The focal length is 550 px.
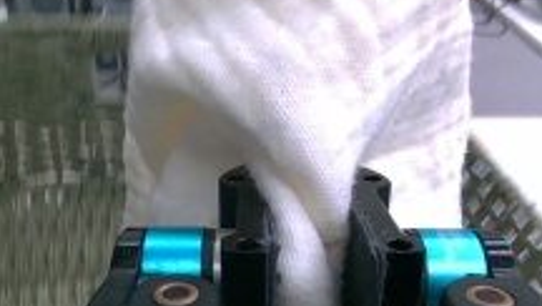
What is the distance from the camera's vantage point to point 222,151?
0.11 metres

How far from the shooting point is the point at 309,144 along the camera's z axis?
0.310 ft

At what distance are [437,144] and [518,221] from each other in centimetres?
11.1

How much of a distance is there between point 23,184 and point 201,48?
277 mm

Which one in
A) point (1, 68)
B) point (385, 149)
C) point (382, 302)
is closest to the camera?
point (382, 302)

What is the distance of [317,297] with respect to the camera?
3.56 inches

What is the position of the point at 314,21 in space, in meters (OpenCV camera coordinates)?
(0.008, -0.024, 0.102)

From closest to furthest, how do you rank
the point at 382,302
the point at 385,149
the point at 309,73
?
the point at 382,302 → the point at 309,73 → the point at 385,149

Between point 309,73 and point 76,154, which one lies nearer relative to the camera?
point 309,73

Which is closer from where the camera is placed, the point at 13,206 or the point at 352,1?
the point at 352,1

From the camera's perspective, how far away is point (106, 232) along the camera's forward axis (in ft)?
1.07

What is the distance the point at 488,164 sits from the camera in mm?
249

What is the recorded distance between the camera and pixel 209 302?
0.07 meters

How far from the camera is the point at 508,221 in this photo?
23.3 cm

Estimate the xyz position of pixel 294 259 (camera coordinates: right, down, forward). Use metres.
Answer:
(0.004, 0.018, 0.090)

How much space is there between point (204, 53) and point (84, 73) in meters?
0.22

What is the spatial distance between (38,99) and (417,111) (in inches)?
9.60

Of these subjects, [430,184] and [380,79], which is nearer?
[380,79]

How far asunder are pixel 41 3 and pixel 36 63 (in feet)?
4.07

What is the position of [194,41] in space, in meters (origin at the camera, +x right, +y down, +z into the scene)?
(-0.015, -0.022, 0.110)

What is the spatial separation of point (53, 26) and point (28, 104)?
0.166 feet

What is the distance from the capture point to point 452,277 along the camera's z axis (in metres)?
0.08

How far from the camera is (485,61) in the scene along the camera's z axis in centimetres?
213.5
